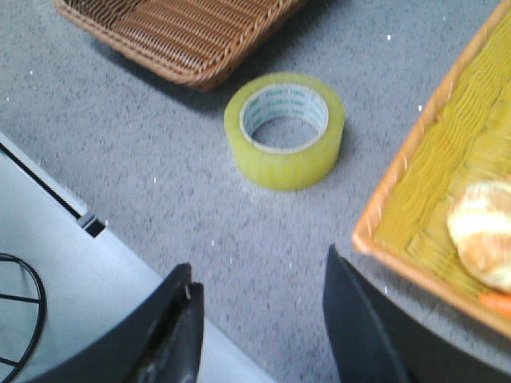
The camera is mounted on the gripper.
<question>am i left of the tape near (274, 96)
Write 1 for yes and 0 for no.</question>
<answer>1</answer>
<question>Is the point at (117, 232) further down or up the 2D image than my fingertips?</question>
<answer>up</answer>
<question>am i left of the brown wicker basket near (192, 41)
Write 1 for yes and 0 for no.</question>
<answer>0</answer>
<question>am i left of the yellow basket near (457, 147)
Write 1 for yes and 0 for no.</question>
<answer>1</answer>
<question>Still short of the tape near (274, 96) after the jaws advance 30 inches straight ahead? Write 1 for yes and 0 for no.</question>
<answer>0</answer>
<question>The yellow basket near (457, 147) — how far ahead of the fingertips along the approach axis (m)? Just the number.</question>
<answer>0.246</answer>
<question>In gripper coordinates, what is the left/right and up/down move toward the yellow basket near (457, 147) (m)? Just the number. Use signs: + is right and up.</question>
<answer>[0.177, -0.024]</answer>
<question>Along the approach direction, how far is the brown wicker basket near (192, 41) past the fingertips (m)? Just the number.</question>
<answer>0.404</answer>
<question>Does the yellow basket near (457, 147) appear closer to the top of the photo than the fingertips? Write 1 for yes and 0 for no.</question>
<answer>1</answer>
